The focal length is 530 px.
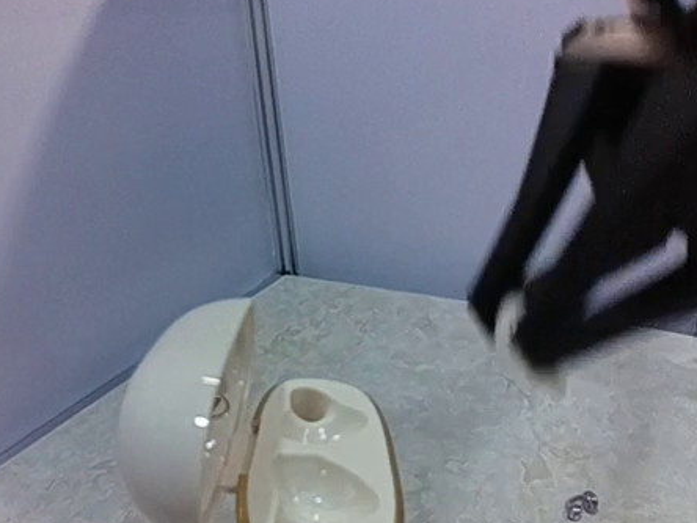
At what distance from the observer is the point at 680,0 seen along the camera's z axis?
10.8 cm

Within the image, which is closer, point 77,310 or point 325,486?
point 325,486

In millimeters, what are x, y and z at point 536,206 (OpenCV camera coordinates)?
(47, -14, 129)

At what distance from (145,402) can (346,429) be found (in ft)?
0.106

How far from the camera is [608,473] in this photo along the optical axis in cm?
43.8

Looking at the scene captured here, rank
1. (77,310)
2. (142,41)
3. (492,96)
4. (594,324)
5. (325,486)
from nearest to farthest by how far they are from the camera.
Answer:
(325,486), (594,324), (77,310), (142,41), (492,96)

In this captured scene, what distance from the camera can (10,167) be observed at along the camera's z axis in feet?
1.687

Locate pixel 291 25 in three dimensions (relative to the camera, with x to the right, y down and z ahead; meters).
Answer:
(-0.092, -0.404, 0.854)

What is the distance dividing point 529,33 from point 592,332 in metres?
0.681

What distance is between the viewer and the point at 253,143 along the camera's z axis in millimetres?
910

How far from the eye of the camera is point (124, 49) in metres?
0.640

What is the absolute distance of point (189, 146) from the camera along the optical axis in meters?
0.771

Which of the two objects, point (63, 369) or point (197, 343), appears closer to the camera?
point (197, 343)

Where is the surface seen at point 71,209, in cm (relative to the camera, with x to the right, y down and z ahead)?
(-34.0, -6.8, 59.8)

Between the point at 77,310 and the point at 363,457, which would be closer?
the point at 363,457

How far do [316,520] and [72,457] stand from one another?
1.828ft

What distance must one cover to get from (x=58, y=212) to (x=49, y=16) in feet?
0.803

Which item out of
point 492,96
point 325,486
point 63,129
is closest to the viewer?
point 325,486

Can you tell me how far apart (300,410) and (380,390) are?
0.527 m

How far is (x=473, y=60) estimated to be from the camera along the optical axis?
2.429ft

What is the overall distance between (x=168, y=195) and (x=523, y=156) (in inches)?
20.57

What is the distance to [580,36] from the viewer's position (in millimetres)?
133

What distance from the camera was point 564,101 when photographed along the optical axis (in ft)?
0.436
